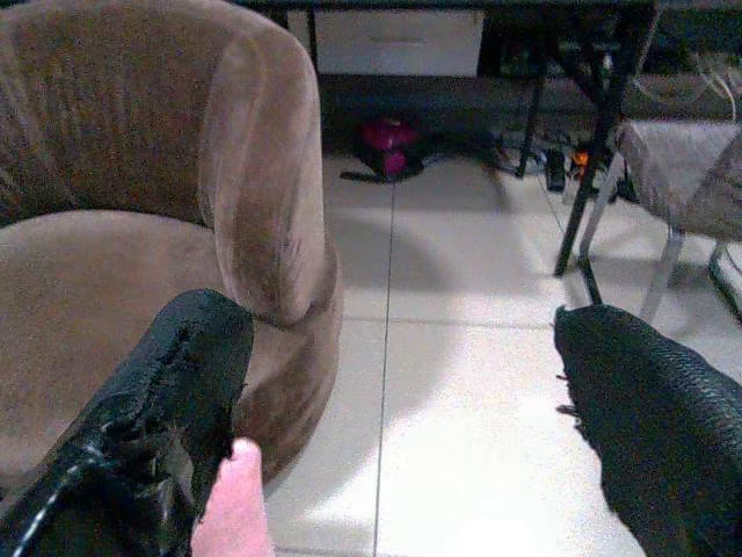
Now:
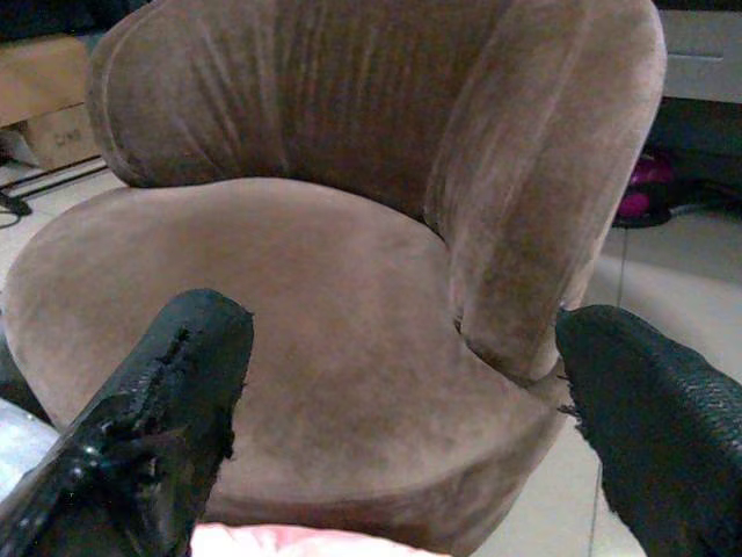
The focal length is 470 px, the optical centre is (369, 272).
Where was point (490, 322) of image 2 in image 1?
[247, 294]
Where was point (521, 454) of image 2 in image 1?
[292, 371]
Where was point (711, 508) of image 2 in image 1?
on the gripper
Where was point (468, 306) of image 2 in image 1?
[232, 288]
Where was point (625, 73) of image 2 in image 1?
[286, 123]
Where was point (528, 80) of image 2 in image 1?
[232, 130]
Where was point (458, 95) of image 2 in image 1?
[200, 130]
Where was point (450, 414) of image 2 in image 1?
hidden
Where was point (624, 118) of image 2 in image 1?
[287, 156]
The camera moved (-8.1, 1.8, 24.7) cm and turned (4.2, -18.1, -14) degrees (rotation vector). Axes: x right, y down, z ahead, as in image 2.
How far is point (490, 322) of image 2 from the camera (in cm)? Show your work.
Match in image 1: (247, 294)
Lens distortion: small
With the camera's turn undone = (247, 294) rotated by (-4.2, 18.1, 14) degrees = (391, 316)
Shift in x = 391 - 490 = -99 px
Pixels from centre = 391 - 369 = 22 px
Depth = (focal length * move right - pixels from centre * move ahead) / shift = (470 * (-8.1) - 22 * 24.7) / (-99) = (-3807 - 543.4) / (-99) = -4350.4 / (-99) = 43.9 cm
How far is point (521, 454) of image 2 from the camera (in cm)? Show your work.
Match in image 1: (292, 371)
Lens distortion: small
With the camera's turn undone = (292, 371) rotated by (-4.2, 18.1, 14) degrees = (414, 403)
Shift in x = 414 - 521 = -107 px
Pixels from centre = 414 - 369 = 45 px
Depth = (focal length * move right - pixels from centre * move ahead) / shift = (470 * (-8.1) - 45 * 24.7) / (-107) = (-3807 - 1111.5) / (-107) = -4918.5 / (-107) = 46.0 cm
